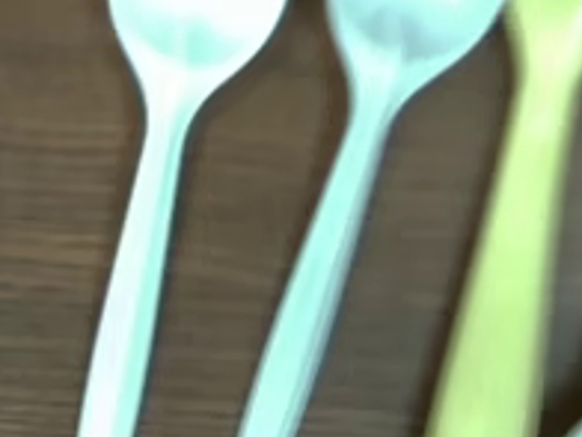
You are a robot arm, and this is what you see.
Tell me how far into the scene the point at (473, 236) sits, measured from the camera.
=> 224 millimetres
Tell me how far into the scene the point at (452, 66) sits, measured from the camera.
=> 218 millimetres
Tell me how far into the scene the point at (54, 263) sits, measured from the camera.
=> 208 millimetres
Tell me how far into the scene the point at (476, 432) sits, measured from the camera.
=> 221 millimetres
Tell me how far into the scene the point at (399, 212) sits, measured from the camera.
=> 220 millimetres
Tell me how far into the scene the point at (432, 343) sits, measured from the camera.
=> 225 millimetres
